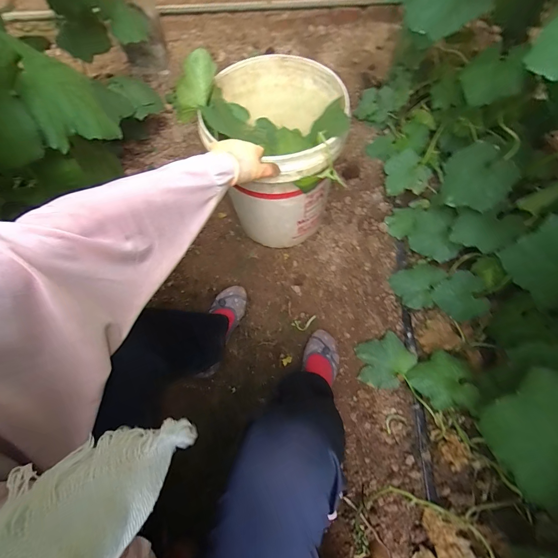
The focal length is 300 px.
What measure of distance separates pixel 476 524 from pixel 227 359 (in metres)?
0.636

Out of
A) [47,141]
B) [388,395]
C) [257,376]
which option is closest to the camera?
[47,141]

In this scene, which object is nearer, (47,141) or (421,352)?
(47,141)

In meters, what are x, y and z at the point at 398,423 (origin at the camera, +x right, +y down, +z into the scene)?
(0.266, 0.322, 0.674)

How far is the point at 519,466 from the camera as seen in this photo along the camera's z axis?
1.284 feet

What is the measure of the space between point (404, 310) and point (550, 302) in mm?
342

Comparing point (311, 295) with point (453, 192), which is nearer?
point (453, 192)

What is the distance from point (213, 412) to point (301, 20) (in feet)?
4.389

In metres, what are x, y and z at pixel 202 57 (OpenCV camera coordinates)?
(-0.145, -0.419, 0.573)

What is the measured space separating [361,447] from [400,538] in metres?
0.172

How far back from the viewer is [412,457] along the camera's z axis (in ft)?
2.133

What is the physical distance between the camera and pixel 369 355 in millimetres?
727

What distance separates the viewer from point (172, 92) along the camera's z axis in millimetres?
1071

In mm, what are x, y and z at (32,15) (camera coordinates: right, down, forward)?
(-856, -917, 1054)

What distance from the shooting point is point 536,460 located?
37.9 cm

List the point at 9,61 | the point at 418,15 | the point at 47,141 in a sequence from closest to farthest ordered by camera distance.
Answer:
the point at 9,61
the point at 47,141
the point at 418,15

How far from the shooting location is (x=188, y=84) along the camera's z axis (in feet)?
1.873

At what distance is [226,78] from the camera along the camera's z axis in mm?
671

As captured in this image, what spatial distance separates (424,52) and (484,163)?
39.7 cm

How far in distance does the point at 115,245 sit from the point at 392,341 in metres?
0.624

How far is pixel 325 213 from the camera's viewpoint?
0.936m

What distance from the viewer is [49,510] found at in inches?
5.05

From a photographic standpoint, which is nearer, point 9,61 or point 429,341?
point 9,61
